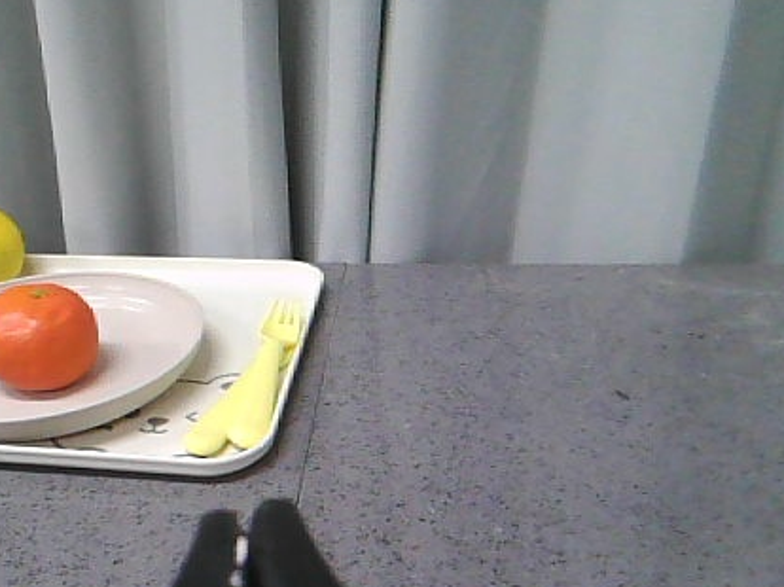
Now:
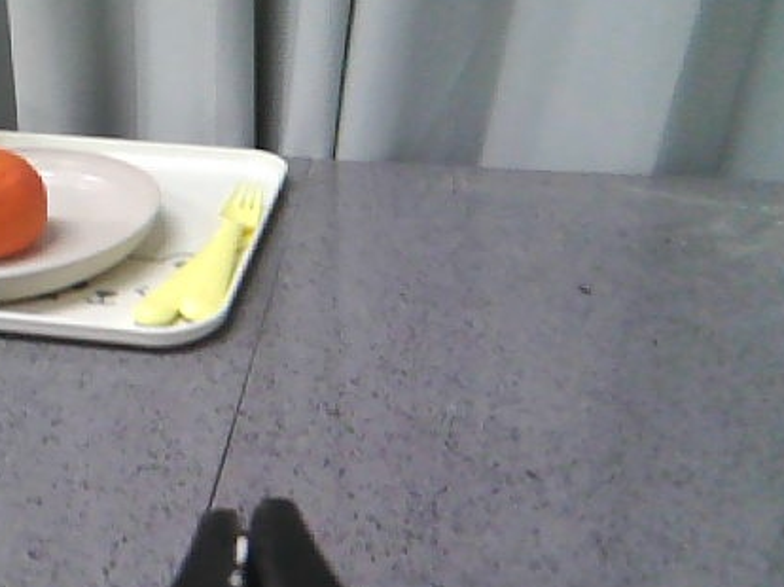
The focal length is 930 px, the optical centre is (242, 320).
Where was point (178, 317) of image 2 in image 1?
[227, 443]
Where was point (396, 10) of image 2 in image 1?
[420, 121]
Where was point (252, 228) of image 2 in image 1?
[293, 344]
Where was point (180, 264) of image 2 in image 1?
[227, 385]
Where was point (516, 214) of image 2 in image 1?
[550, 314]
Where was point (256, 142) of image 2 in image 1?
[293, 250]
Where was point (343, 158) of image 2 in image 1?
[377, 261]
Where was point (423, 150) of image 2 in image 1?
[455, 248]
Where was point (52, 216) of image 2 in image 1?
[103, 343]
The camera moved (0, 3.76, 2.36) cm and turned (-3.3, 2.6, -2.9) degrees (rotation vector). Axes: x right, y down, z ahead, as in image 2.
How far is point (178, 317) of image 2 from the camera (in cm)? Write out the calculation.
Match in image 1: (227, 443)
Lens distortion: small
Without the rotation = (227, 443) rotated by (3.3, -2.6, 2.9) degrees = (180, 387)
Parallax in y = 387 - 317 = 70 px
Pixels from centre = 387 - 320 = 67 px
Depth = (focal length × move down - pixels from centre × move ahead) / parallax = (930 × 3.76 - 67 × 2.36) / 70 = (3496.8 - 158.12) / 70 = 3338.68 / 70 = 47.7 cm
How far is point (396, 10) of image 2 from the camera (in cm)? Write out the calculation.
Match in image 1: (420, 121)
Lens distortion: small
Without the rotation = (420, 121) rotated by (3.3, -2.6, 2.9) degrees = (390, 74)
Parallax in y = 74 - 10 = 64 px
Pixels from centre = 74 - 320 = -246 px
Depth = (focal length × move down - pixels from centre × move ahead) / parallax = (930 × 3.76 - (-246) × 2.36) / 64 = (3496.8 - (-580.56)) / 64 = 4077.36 / 64 = 63.7 cm
